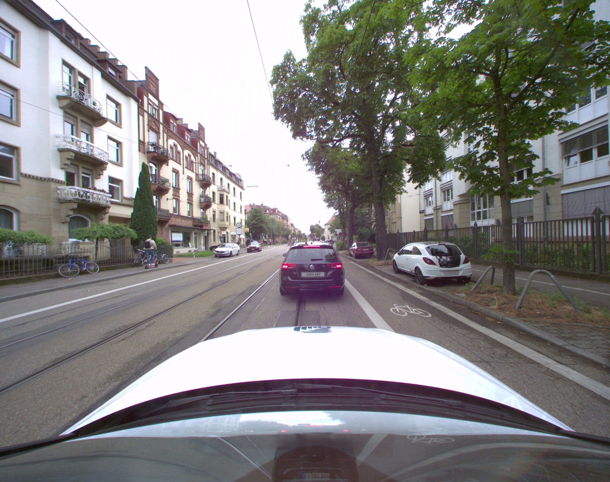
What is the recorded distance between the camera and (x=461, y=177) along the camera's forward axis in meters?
6.01

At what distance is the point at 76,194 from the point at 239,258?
12509mm

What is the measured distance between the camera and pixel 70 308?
5.59 m

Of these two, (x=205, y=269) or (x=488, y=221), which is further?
(x=488, y=221)

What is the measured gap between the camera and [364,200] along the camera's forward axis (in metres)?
24.8

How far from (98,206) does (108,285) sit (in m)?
12.4

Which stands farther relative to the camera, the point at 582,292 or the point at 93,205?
the point at 93,205

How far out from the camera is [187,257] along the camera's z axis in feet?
80.4

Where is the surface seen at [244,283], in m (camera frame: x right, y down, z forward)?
(-2.35, 1.59, 8.28)

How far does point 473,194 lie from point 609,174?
11.8 meters

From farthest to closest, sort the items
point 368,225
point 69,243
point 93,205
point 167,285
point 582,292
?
point 368,225 > point 93,205 > point 69,243 > point 167,285 > point 582,292

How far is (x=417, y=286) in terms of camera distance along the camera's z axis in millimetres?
7745

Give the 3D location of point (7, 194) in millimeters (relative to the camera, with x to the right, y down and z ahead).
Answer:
(-17385, -2558, 13145)

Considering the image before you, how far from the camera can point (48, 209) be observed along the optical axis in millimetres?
15030

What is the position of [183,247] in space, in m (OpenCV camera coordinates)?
(-20.05, 1.15, 36.31)

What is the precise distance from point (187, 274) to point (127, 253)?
1562 centimetres

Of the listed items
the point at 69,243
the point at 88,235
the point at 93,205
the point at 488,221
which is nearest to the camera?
the point at 88,235

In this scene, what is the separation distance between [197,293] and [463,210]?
78.7 ft

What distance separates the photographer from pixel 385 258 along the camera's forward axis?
1330cm

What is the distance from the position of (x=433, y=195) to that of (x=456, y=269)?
22.3 meters

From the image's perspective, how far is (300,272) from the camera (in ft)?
17.8

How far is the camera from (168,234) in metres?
27.8

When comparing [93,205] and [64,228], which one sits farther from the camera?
[93,205]
